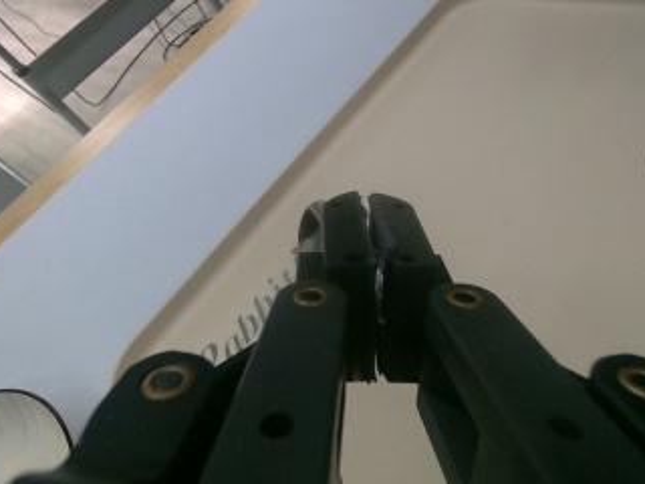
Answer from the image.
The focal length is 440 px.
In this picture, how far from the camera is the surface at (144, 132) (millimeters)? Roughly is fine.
411 millimeters

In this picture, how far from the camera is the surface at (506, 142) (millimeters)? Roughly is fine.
242 millimeters

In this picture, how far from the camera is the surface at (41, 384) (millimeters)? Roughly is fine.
277 millimeters

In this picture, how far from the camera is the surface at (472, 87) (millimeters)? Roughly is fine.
275 millimeters

